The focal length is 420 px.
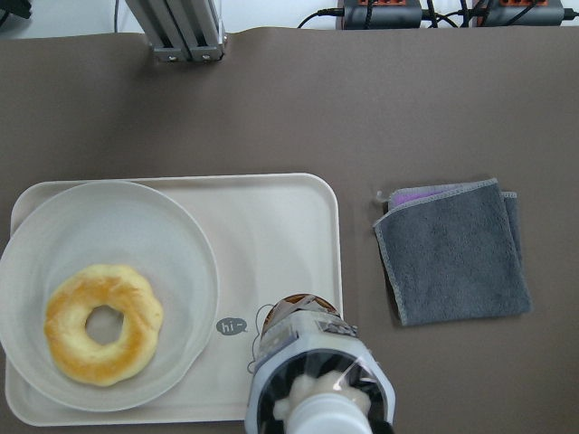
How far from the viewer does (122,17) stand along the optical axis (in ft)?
1.748

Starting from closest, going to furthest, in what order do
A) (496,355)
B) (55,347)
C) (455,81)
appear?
(55,347) < (496,355) < (455,81)

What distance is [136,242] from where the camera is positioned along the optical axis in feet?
1.302

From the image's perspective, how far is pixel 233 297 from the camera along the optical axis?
15.53 inches

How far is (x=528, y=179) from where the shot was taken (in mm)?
410

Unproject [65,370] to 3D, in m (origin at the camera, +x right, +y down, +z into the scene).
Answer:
(-0.194, 0.134, 0.360)

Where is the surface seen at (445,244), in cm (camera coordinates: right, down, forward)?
(14.6, 2.7, 39.4)

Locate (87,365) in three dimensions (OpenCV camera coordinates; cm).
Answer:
(-17.4, 12.9, 35.8)

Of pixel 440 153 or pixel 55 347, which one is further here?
pixel 440 153

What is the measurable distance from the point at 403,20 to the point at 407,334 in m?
0.352

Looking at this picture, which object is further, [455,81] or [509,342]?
[455,81]

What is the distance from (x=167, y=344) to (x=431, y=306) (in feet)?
0.805

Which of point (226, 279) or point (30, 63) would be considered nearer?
point (226, 279)

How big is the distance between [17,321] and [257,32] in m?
0.358

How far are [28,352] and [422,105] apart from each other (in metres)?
0.437

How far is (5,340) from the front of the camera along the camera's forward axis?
1.201 ft

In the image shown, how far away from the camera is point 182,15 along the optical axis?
1.150 ft

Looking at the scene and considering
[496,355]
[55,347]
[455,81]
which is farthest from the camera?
[455,81]

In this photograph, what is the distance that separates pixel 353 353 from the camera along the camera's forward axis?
0.191 meters

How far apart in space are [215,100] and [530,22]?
37.5 centimetres

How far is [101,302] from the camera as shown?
36.9cm

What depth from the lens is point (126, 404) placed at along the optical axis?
364 millimetres

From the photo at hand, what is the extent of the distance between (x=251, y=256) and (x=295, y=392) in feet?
0.724
